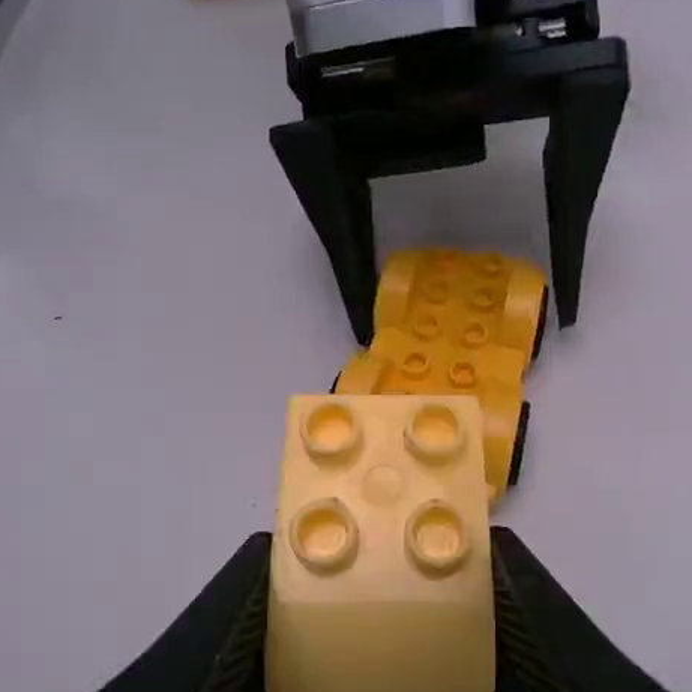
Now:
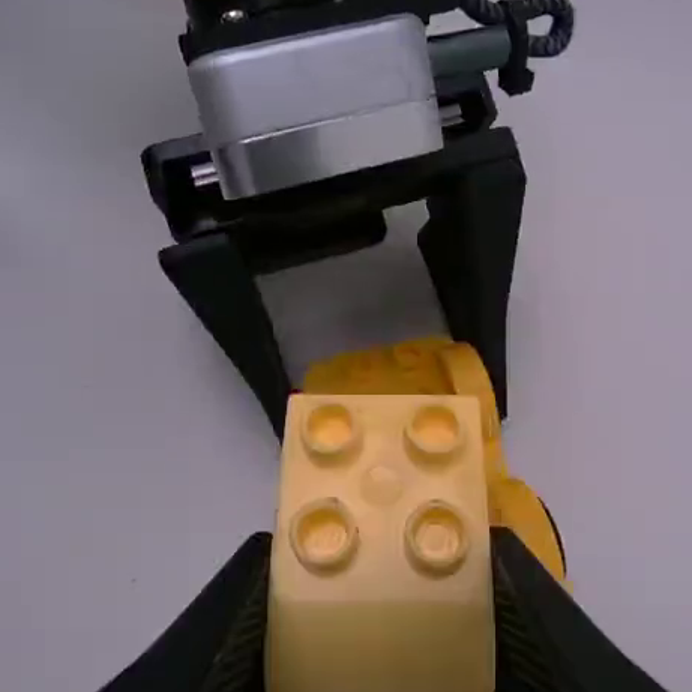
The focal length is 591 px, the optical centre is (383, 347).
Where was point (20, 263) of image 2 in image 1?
[128, 243]
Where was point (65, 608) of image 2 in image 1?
[191, 529]
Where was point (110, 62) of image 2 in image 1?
[193, 69]
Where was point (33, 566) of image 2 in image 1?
[161, 494]
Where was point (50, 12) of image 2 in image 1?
[137, 32]
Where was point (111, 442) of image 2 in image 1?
[221, 389]
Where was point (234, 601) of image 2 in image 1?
on the gripper
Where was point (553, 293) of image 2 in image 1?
[622, 246]
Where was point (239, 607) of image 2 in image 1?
on the gripper
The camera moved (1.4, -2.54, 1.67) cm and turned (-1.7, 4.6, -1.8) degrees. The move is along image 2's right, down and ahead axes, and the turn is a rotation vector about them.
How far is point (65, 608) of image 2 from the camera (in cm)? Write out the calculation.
Same point in image 1: (191, 529)
Lens distortion: small
With the camera's turn undone = (191, 529) rotated by (1.7, -4.6, 1.8) degrees = (133, 508)
Disparity in y = 508 - 608 = -100 px
Pixels from centre = 508 - 347 = 161 px
Depth = (focal length * move down - pixels from centre * move ahead) / disparity = (591 * (-2.54) - 161 * 1.67) / (-100) = (-1501.14 - 268.87) / (-100) = -1770.01 / (-100) = 17.7 cm
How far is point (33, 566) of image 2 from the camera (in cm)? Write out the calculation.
Same point in image 1: (161, 494)
Lens distortion: small
With the camera's turn undone = (161, 494) rotated by (1.7, -4.6, 1.8) degrees = (102, 472)
Disparity in y = 472 - 566 = -94 px
Pixels from centre = 472 - 347 = 125 px
Depth = (focal length * move down - pixels from centre * move ahead) / disparity = (591 * (-2.54) - 125 * 1.67) / (-94) = (-1501.14 - 208.75) / (-94) = -1709.89 / (-94) = 18.2 cm
